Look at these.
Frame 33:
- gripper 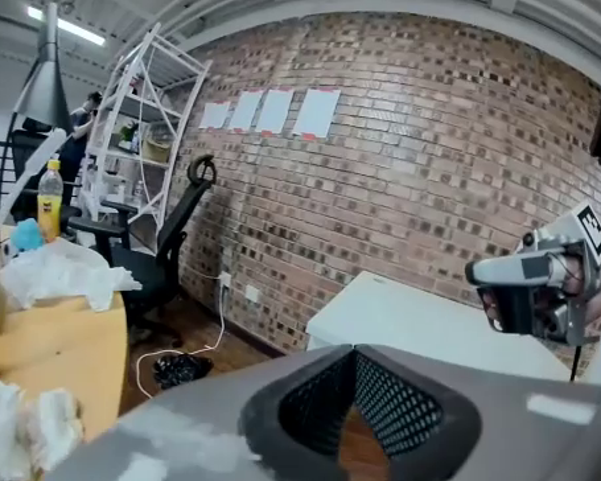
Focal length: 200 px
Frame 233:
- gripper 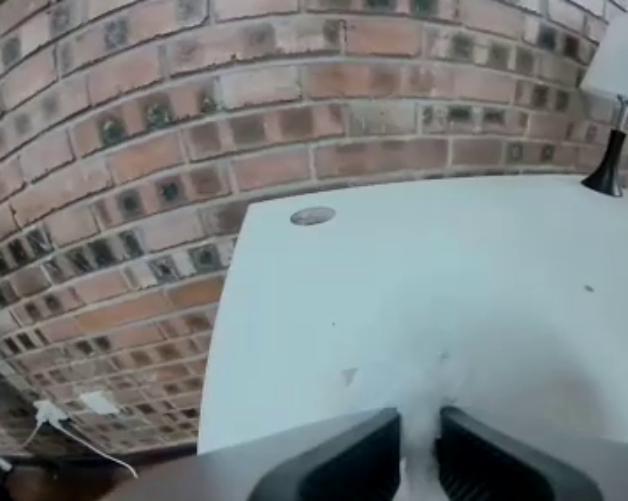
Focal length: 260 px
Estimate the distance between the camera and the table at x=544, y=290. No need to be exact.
~16 centimeters.
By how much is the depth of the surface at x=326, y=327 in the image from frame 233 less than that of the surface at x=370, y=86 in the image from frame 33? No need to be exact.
69 centimeters.
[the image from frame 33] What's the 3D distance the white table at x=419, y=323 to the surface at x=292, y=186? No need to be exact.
~91 centimeters.
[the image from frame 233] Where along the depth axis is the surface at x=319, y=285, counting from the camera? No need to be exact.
~23 centimeters.
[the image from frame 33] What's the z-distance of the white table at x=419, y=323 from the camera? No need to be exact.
~46 centimeters.
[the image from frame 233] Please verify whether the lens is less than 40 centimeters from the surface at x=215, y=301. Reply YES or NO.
NO.
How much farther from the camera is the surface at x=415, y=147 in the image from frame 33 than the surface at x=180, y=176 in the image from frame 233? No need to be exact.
37 centimeters.
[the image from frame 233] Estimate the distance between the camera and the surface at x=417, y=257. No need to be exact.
~24 centimeters.
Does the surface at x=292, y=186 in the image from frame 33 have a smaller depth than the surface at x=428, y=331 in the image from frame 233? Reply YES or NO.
NO.
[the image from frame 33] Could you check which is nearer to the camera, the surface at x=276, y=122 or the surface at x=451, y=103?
The surface at x=451, y=103.
